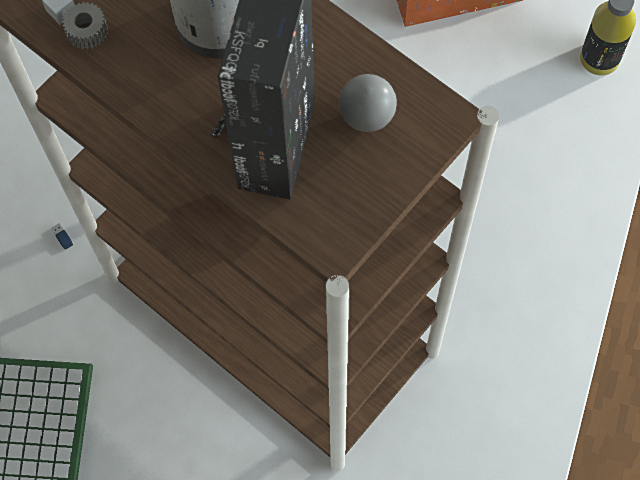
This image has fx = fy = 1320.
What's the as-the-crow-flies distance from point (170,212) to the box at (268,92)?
0.35 m
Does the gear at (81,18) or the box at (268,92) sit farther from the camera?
the gear
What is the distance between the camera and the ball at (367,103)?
0.96 m
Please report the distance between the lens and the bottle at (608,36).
1.64 m
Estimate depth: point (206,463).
1.55 m
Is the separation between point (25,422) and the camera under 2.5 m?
yes
